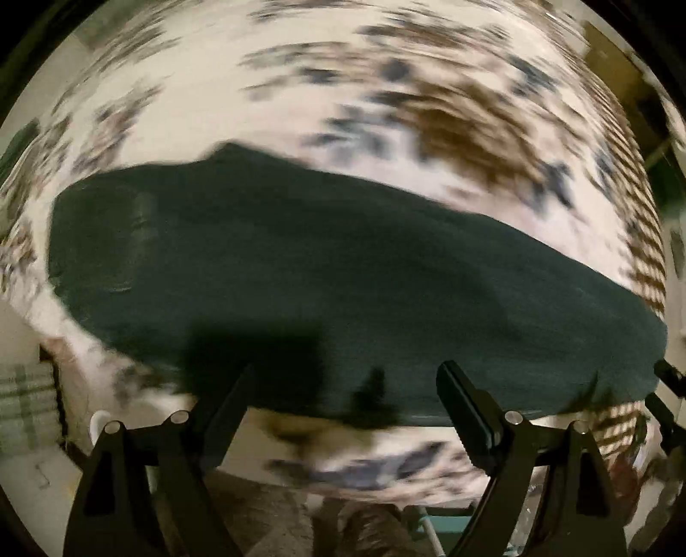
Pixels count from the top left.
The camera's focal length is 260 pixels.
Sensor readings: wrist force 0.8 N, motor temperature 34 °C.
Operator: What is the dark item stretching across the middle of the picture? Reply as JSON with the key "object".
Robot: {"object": "dark green trousers"}
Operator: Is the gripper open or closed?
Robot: The gripper is open.
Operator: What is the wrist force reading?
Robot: 0.8 N
Operator: How far does the point at x=141, y=354 lie from the point of view of this shot? (in centimeters)
Robot: 15.8
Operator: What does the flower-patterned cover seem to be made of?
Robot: Soft fabric
